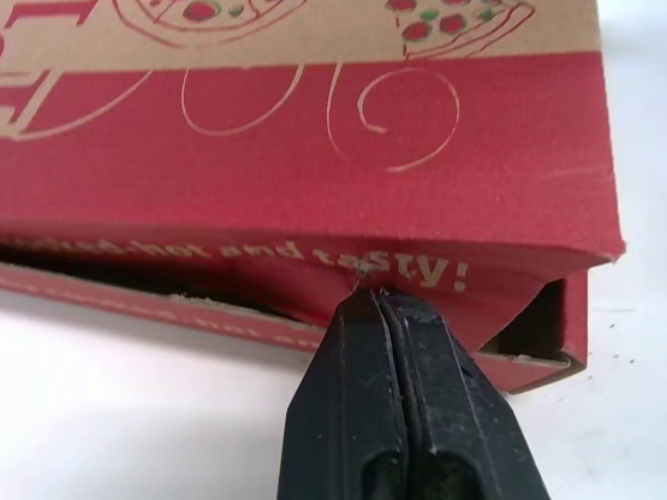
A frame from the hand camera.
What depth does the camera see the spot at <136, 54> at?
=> 0.126 m.
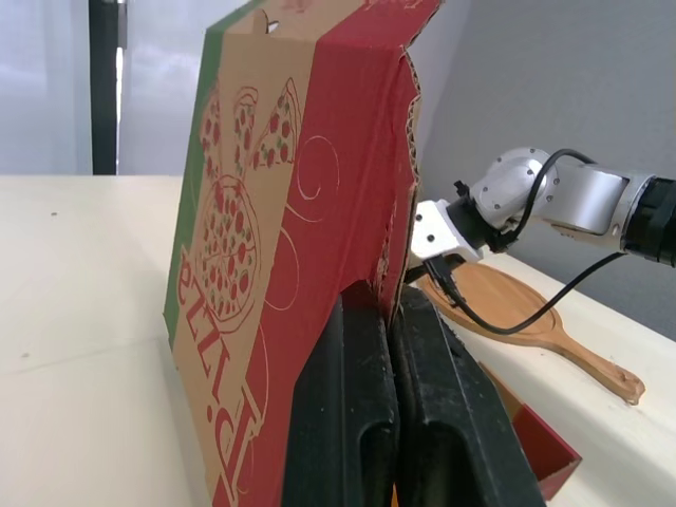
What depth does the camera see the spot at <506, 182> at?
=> 0.336 m.
